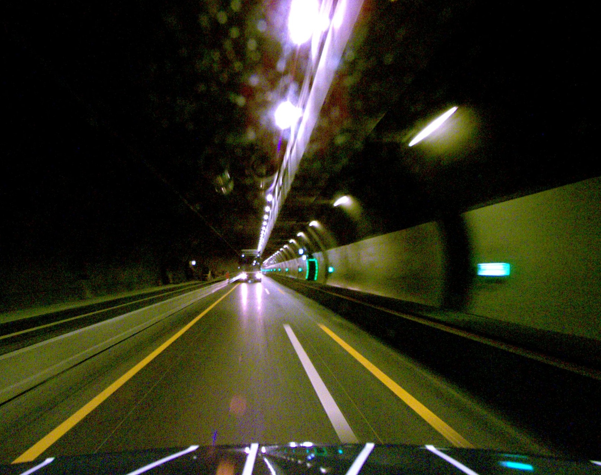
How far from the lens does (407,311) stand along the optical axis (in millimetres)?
12314

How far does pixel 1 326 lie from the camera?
10085mm

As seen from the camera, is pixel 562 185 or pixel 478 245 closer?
pixel 562 185

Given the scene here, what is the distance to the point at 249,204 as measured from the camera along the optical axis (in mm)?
34076

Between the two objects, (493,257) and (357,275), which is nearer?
(493,257)

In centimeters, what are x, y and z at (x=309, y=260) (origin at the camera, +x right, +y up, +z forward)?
(79, -275, 4104)

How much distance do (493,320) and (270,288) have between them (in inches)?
791

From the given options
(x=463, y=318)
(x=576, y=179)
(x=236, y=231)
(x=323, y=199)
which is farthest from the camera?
(x=236, y=231)

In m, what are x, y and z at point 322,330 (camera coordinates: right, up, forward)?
(0.54, -2.52, 9.20)

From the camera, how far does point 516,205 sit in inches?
346

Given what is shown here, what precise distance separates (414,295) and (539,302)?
583 cm

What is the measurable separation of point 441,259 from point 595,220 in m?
5.45

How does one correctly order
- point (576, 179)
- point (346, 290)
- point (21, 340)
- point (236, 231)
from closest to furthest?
point (576, 179)
point (21, 340)
point (346, 290)
point (236, 231)

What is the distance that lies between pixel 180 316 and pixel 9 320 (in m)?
6.19

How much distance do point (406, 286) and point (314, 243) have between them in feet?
62.6

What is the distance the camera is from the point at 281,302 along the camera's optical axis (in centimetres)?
1667

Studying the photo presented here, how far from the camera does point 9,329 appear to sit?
9365 millimetres

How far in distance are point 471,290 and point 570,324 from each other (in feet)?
10.9

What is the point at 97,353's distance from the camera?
5827 mm

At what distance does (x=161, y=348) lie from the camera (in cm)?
693

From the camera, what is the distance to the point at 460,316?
10.9 meters

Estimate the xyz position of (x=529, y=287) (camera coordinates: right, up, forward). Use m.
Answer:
(5.23, -1.21, 8.65)

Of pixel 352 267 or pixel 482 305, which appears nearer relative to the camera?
pixel 482 305
